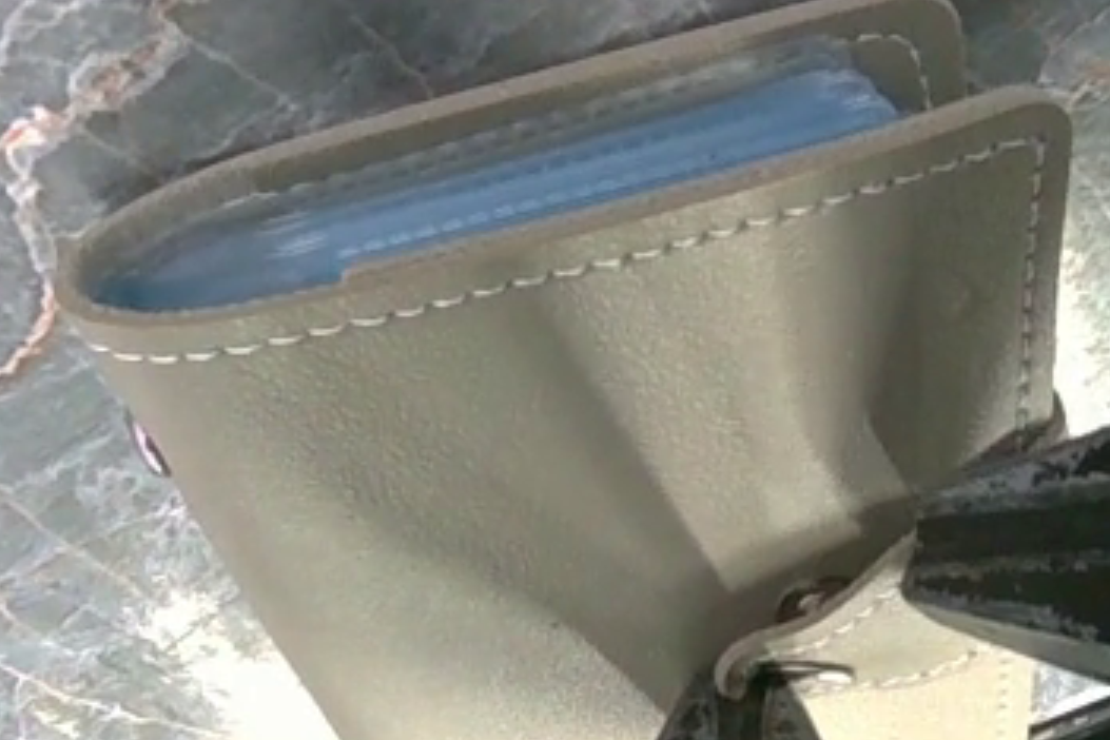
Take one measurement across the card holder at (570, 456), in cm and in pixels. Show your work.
Actual size ≈ 7.9 cm
Edges: (251, 598), (1002, 88)
Size in pixels = √((1002 - 251)² + (598 - 88)²) = 908 px
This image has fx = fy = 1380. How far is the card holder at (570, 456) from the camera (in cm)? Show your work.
Distance = focal length · actual size / size in pixels = 1380 · 7.9 / 908 = 12.0 cm
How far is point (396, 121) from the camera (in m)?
0.11
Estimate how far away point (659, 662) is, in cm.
14.5
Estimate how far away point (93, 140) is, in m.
0.11
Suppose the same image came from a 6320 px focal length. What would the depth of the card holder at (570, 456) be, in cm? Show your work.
Distance = focal length · actual size / size in pixels = 6320 · 7.9 / 908 = 55.0 cm
